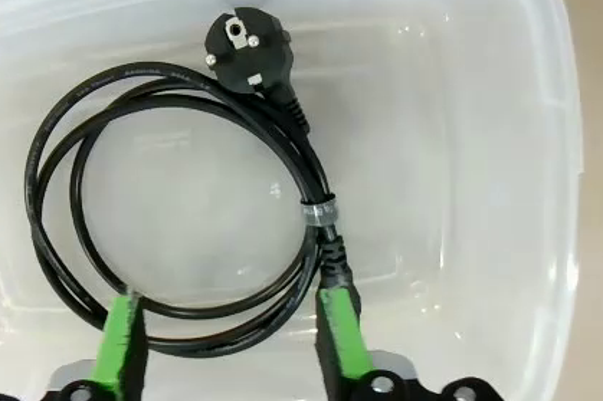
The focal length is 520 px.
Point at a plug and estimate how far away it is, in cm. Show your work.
Pixel: (249, 53)
Opposite edges: (251, 94), (286, 31)
Span in pixels = sqrt((286 - 251)**2 + (94 - 31)**2) = 72 px
True span ~ 3.2 cm
Depth = focal length * true span / span in pixels = 520 * 3.2 / 72 = 23.1 cm
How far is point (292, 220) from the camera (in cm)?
27.8
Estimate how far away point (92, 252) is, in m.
0.279
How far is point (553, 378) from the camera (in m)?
0.171
